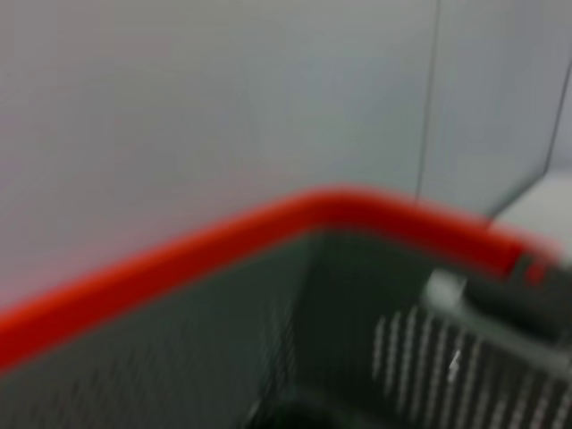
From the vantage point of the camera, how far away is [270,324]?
33.5 cm

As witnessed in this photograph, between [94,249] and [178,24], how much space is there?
115mm

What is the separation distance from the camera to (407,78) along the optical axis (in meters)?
0.425

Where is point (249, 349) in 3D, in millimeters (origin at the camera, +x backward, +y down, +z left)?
(-331, 80, 18)

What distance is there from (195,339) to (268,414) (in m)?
0.102

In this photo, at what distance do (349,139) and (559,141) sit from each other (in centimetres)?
46.4

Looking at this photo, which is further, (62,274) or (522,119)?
(522,119)

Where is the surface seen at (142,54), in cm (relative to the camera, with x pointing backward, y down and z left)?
(-25.2, -7.5, 6.3)

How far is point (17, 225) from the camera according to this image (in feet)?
0.771

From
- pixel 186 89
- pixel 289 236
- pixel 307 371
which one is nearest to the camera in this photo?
pixel 186 89

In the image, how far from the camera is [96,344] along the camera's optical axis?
256mm

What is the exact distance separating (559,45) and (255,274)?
52.4 cm

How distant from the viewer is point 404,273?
317mm

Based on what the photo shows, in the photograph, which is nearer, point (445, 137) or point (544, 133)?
point (445, 137)

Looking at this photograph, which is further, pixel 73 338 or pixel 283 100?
pixel 283 100

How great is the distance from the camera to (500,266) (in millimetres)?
274

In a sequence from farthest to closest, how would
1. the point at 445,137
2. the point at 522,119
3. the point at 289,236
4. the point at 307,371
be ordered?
the point at 522,119 > the point at 445,137 > the point at 307,371 > the point at 289,236

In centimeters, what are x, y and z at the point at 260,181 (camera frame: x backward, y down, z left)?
(-33.5, -2.2, 1.2)

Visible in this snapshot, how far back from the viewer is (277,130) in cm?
33.4

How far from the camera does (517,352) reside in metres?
0.289

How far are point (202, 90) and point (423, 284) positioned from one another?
163mm

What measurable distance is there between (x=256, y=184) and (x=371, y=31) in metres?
0.137

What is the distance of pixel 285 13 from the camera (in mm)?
309
